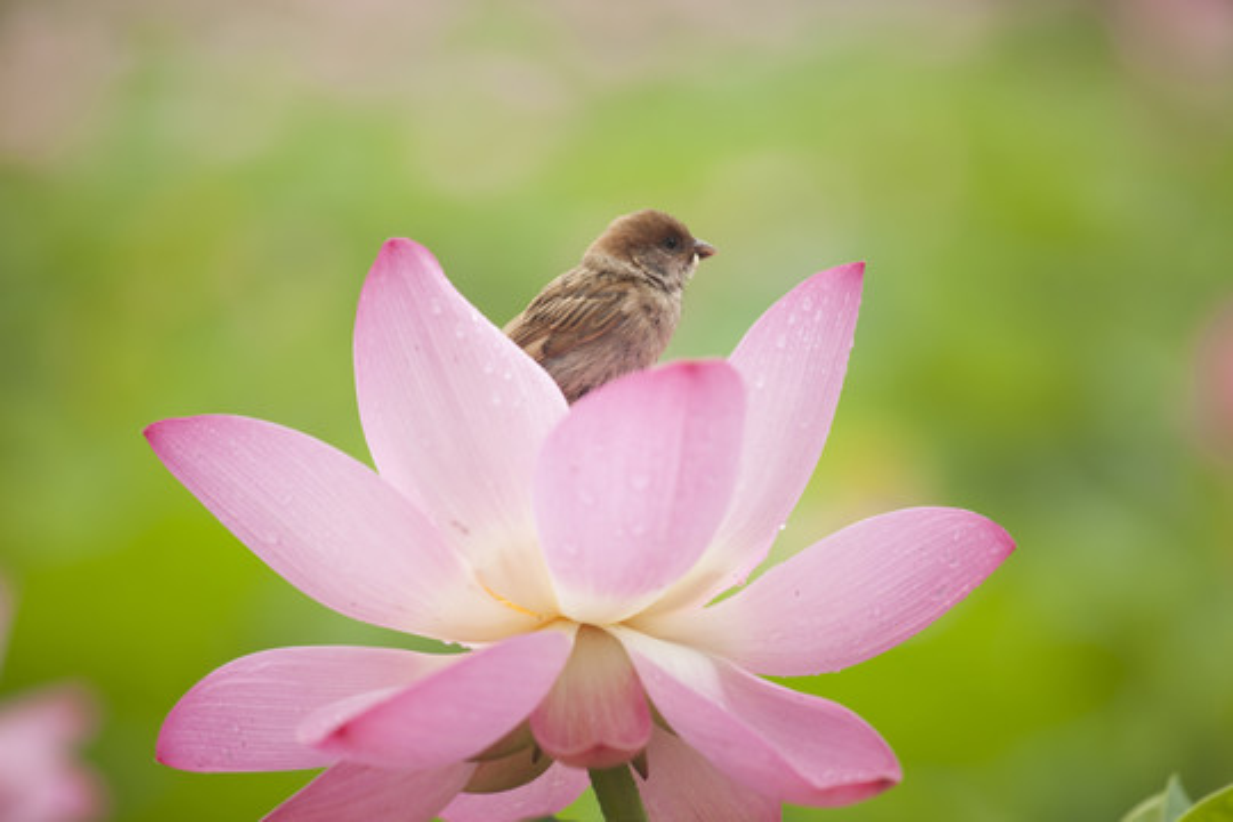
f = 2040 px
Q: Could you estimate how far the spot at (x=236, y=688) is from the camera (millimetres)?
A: approx. 590 mm
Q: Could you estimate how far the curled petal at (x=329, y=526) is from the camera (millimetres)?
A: approx. 581 mm
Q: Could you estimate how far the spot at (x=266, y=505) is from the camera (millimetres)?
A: approx. 582 mm
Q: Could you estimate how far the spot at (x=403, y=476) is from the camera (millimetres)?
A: approx. 602 mm
